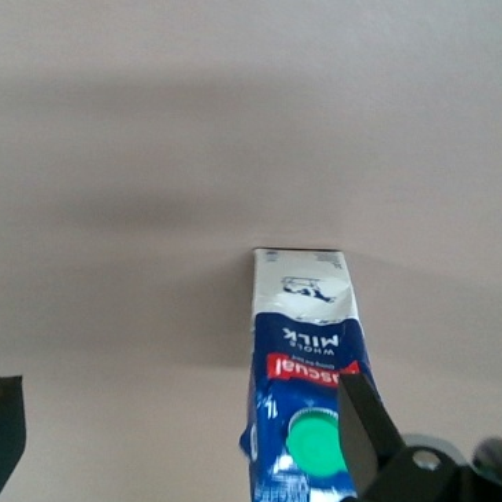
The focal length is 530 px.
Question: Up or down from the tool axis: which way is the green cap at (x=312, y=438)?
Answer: Move the gripper down.

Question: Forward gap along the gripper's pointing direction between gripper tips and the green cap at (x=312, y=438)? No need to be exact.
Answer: About 11 cm, forward only.

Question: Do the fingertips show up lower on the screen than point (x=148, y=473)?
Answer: No.

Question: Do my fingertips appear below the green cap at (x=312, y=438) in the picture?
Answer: No.

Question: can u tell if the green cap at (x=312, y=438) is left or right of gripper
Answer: Right, I think.

